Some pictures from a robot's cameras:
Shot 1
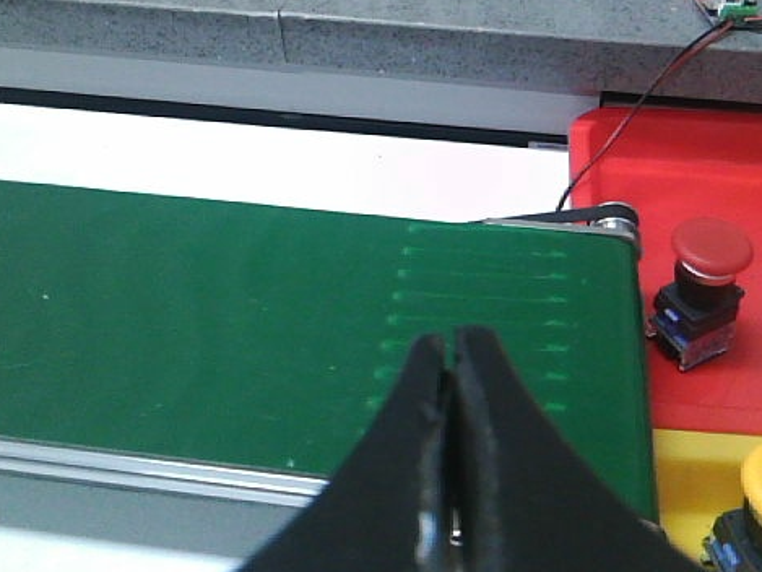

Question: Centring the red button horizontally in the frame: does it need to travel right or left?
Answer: left

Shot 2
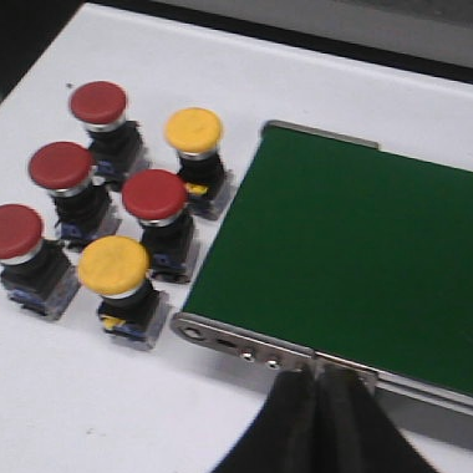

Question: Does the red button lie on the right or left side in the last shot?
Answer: left

